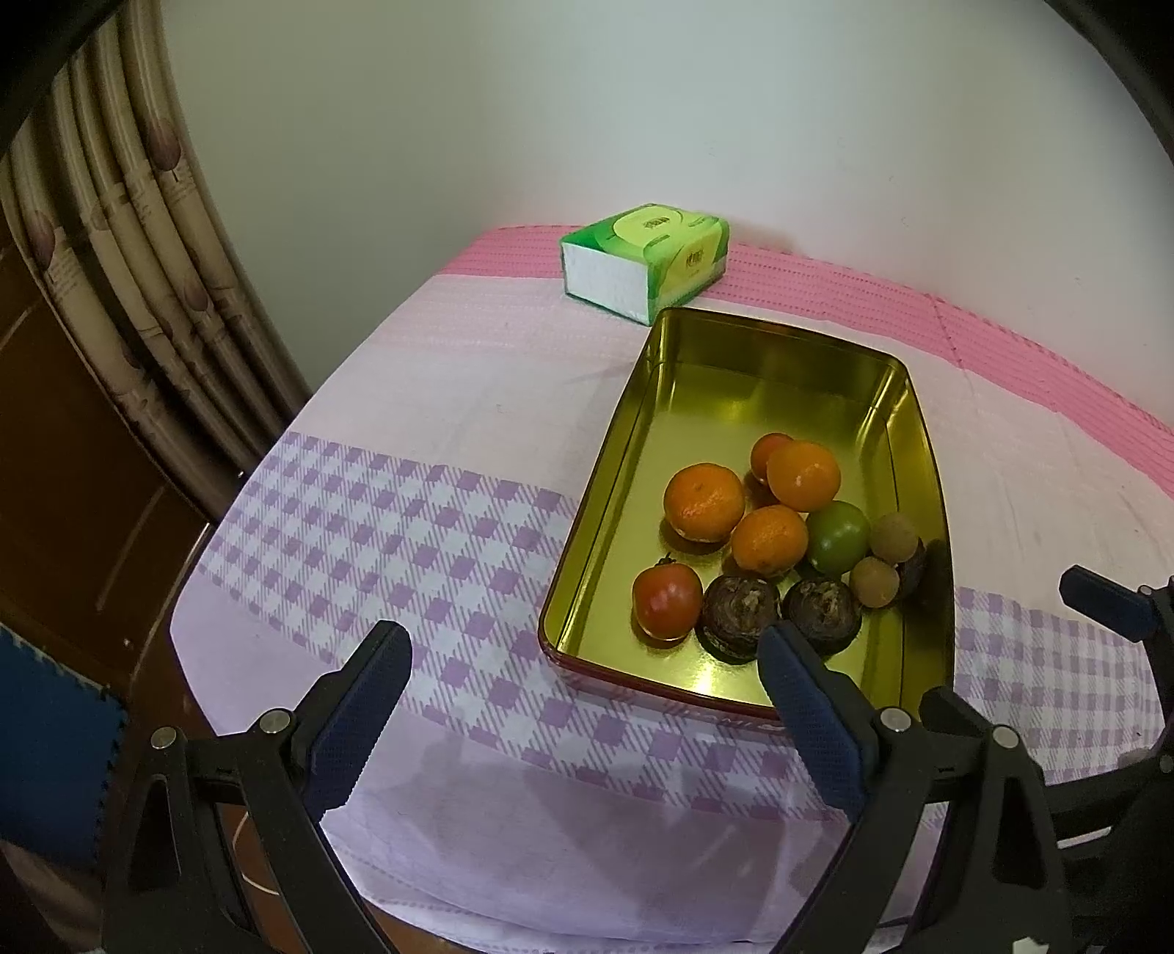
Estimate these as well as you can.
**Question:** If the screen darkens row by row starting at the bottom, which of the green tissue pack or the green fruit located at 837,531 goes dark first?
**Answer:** The green fruit

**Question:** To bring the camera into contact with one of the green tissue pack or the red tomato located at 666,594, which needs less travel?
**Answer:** The red tomato

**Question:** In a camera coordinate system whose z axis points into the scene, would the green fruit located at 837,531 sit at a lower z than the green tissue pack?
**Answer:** Yes

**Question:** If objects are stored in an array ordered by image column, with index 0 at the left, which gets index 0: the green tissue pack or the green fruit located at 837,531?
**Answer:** The green tissue pack

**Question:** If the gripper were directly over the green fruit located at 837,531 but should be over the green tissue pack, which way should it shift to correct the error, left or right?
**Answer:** Left

